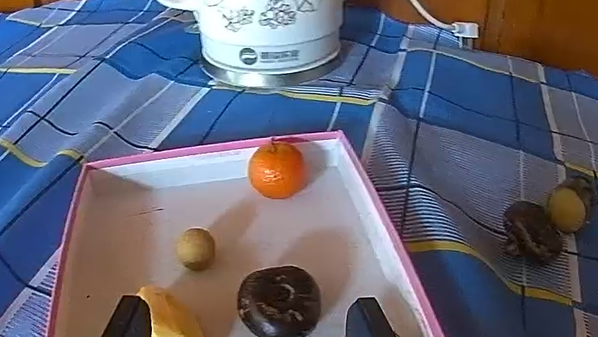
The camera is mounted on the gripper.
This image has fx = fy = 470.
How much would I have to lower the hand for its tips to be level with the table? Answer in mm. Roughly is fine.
110 mm

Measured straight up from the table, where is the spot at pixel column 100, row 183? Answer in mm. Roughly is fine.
17 mm

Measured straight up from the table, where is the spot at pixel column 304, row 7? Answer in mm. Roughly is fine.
78 mm

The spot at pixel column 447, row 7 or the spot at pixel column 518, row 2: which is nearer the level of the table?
The spot at pixel column 447, row 7

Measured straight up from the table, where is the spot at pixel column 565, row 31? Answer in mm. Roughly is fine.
39 mm

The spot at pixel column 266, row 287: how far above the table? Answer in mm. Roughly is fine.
31 mm

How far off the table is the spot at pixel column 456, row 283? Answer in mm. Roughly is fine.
18 mm

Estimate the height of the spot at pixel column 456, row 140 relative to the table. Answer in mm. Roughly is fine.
0 mm

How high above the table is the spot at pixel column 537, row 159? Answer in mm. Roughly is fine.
0 mm

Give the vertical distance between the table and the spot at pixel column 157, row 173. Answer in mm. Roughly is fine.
16 mm

